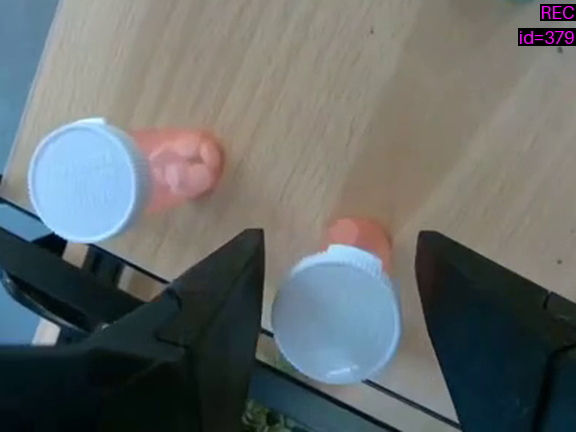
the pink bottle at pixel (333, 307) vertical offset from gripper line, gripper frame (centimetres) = down: 0.2
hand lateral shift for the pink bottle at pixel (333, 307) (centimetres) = left: 0.5
